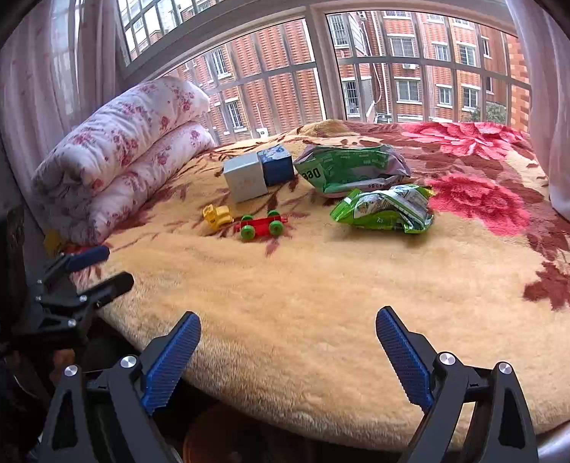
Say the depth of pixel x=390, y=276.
about 20.7 centimeters
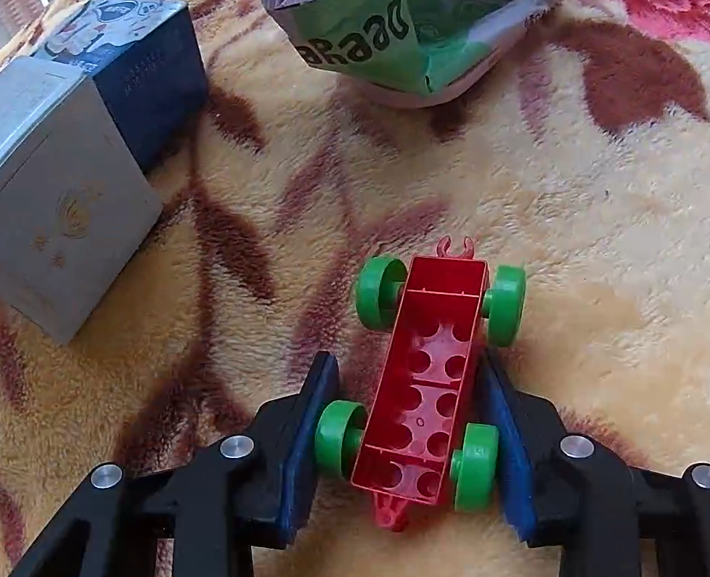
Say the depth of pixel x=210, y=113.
about 17.0 centimeters
